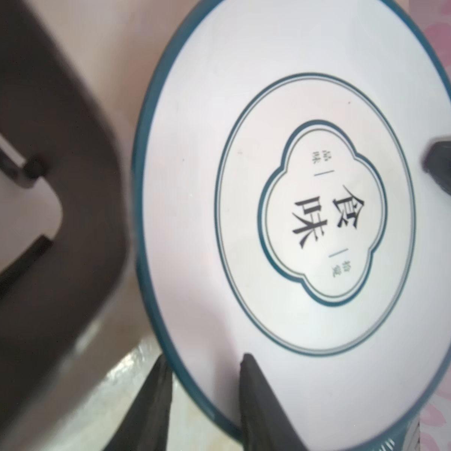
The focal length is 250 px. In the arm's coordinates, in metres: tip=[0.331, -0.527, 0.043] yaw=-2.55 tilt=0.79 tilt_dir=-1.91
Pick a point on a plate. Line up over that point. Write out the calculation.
Plate: at (309, 249)
Where the gripper would land: (204, 367)
Offset right in the image ≈ 0.060 m
Offset up in the image ≈ 0.038 m
Image right, in the arm's axes = (cos(yaw), sin(yaw)) = (cos(-2.55), sin(-2.55)) = (-0.830, -0.558)
Image up, in the arm's axes = (-sin(yaw), cos(yaw)) = (0.558, -0.830)
Move = offset right * image right + offset up * image up = 0.060 * (-0.830, -0.558) + 0.038 * (0.558, -0.830) = (-0.029, -0.065) m
Target = tip + move = (0.331, -0.527) + (-0.029, -0.065) = (0.302, -0.592) m
Distance to move = sqrt((-0.029)^2 + (-0.065)^2) = 0.071 m
Lined up before the move (within 0.02 m)? 0.071 >= 0.02, so no
